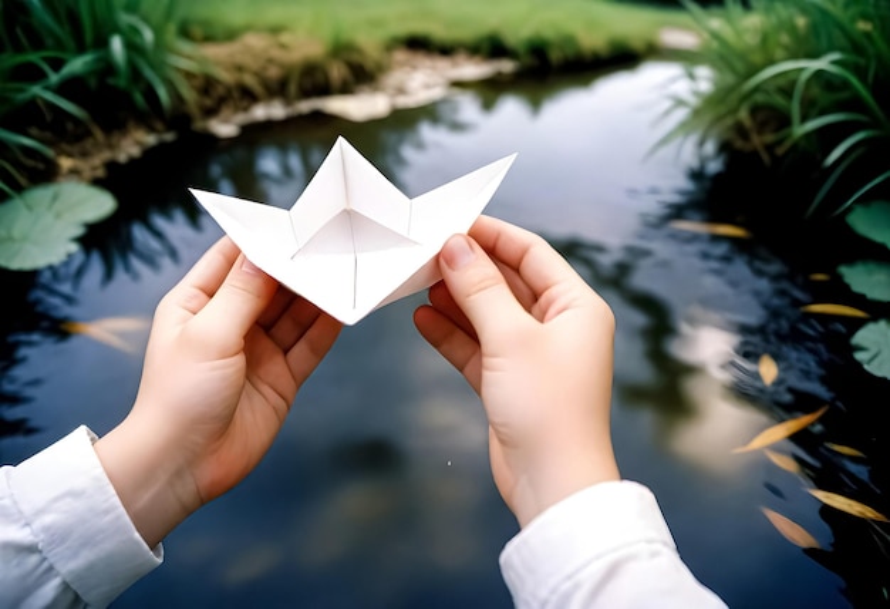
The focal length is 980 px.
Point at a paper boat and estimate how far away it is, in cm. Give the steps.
Pixel: (354, 232)
Edges: (238, 244), (479, 212)
Size in pixels = √((479 - 238)² + (244 - 212)²) = 243 px
Real size ≈ 11.5 cm
Distance from the camera = focal length × real size / size in pixels = 980 × 11.5 / 243 = 46.4 cm
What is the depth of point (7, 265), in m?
0.700
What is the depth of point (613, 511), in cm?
38.2
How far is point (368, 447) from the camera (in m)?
0.569
